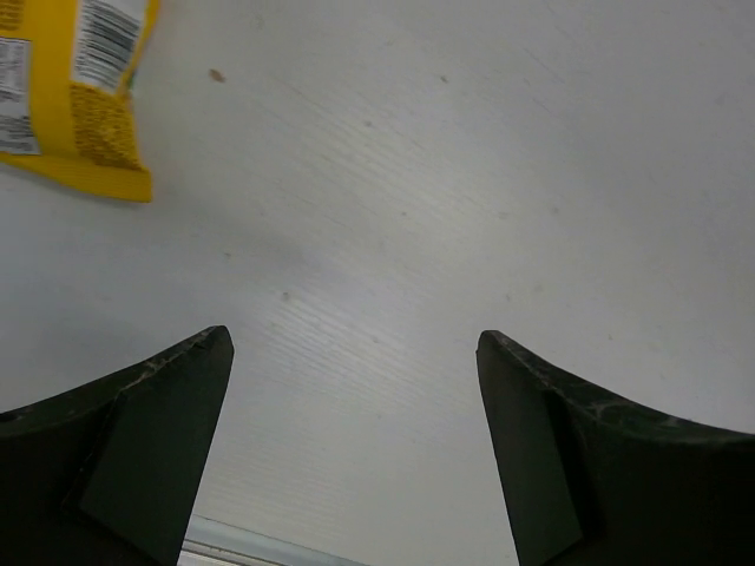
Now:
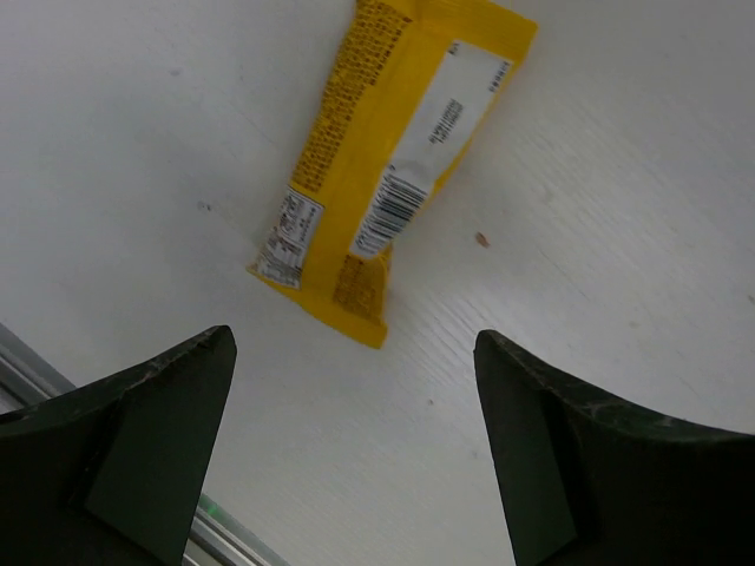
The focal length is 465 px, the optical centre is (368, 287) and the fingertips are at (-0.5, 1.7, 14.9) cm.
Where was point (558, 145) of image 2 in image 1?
out of view
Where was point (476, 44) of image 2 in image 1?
out of view
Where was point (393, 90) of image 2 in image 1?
out of view
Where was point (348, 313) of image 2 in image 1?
[101, 166]
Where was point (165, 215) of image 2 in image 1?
out of view
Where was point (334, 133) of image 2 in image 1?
out of view
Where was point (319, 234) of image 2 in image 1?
[35, 72]
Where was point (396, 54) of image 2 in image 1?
out of view
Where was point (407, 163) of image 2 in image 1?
out of view
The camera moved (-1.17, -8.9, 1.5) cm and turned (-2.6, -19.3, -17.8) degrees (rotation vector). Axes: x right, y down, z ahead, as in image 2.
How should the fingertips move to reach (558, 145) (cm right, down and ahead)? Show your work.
Match in image 1: out of view, so can't triangulate
Depth ≈ 17.3 cm
Right of the camera = (x - centre x) × depth / focal length = (558 - 368) × 17.3 / 465 = 7.1 cm
Down from the camera = (y - centre y) × depth / focal length = (145 - 287) × 17.3 / 465 = -5.3 cm
Offset = (right, down, depth) - fingertips = (7.1, -5.3, 17.3) - (-0.5, 1.7, 14.9) = (7.6, -7.0, 2.4) cm
Between the fingers? no
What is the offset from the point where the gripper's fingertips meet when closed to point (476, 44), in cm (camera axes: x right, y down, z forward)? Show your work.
Match in image 1: out of view, so can't triangulate
Depth ≈ 15.5 cm
Right of the camera = (x - centre x) × depth / focal length = (476 - 368) × 15.5 / 465 = 3.6 cm
Down from the camera = (y - centre y) × depth / focal length = (44 - 287) × 15.5 / 465 = -8.1 cm
Offset = (right, down, depth) - fingertips = (3.6, -8.1, 15.5) - (-0.5, 1.7, 14.9) = (4.1, -9.8, 0.6) cm
Between the fingers? no
